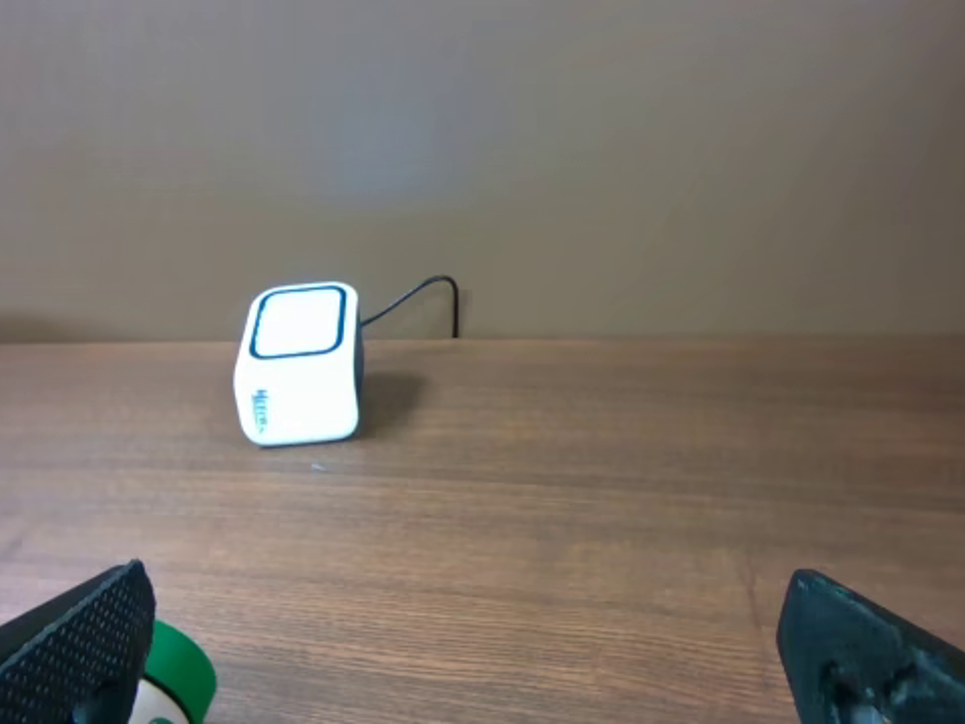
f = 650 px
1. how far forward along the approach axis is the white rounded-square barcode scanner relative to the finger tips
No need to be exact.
37 cm ahead.
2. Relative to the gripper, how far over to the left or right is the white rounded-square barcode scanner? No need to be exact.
Best guess: 13 cm to the left.
